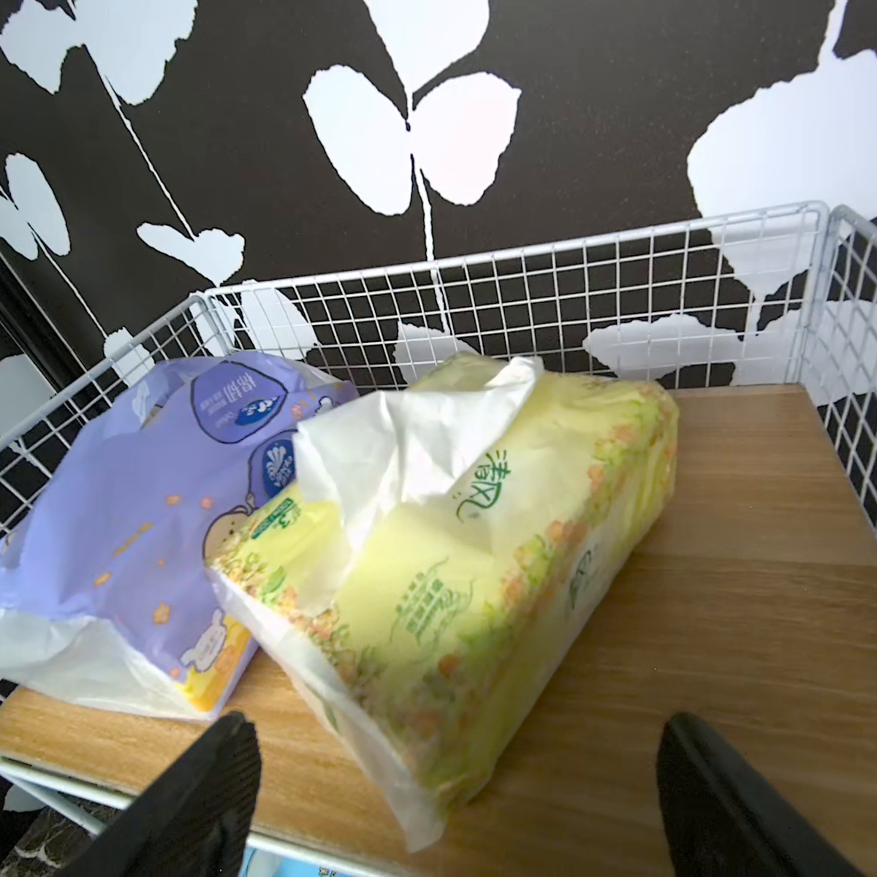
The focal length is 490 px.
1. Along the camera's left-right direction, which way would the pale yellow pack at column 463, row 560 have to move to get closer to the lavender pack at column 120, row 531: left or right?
left
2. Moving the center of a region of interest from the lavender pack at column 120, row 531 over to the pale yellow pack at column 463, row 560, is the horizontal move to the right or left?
right
